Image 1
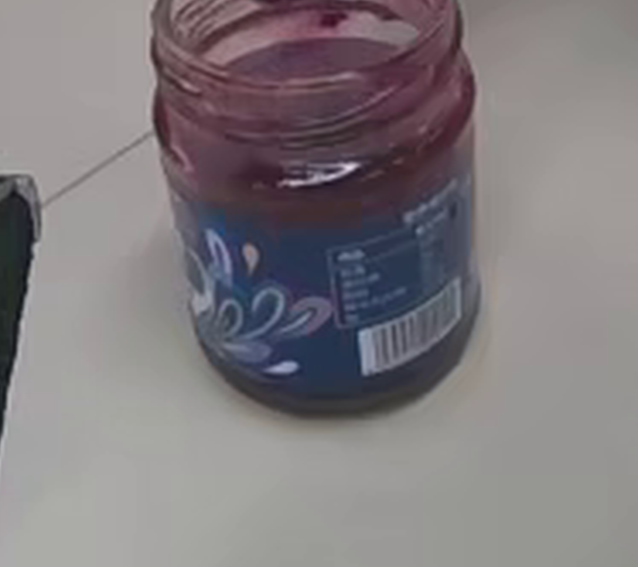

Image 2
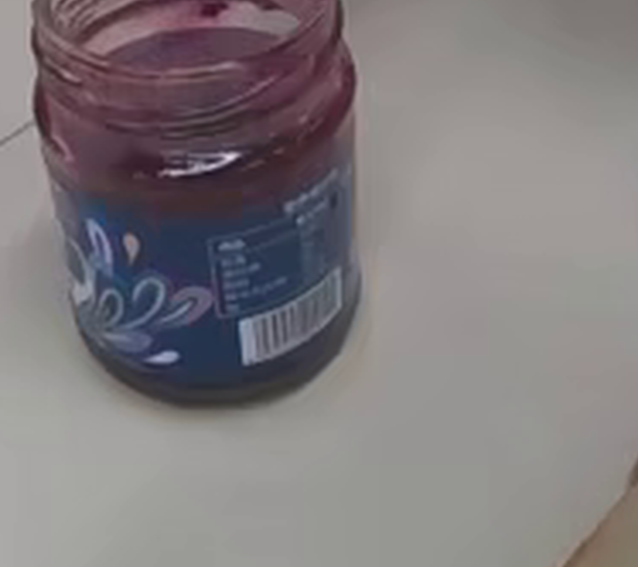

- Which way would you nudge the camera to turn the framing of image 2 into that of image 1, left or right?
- left
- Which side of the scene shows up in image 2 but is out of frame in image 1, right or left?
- right
